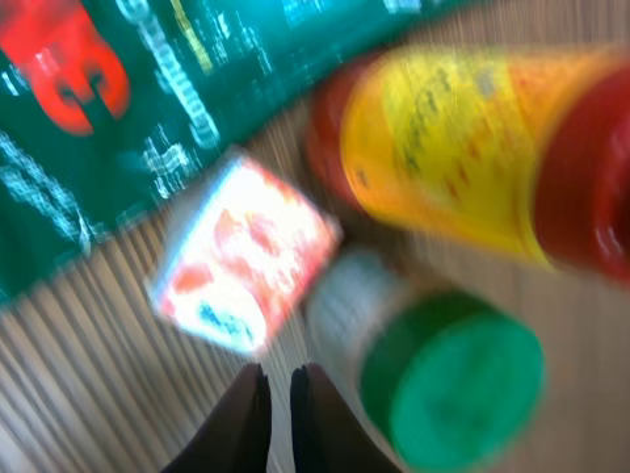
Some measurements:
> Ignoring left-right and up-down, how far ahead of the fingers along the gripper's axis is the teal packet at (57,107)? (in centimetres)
It's 7.8 centimetres.
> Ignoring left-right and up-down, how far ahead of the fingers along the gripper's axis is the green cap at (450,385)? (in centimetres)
It's 4.0 centimetres.
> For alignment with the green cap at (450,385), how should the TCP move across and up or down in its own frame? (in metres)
Move 0.059 metres right and 0.039 metres down.
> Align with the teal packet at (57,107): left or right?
I'd say left.
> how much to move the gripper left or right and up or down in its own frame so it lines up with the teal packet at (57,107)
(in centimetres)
Move 7.7 centimetres left and 4.9 centimetres up.
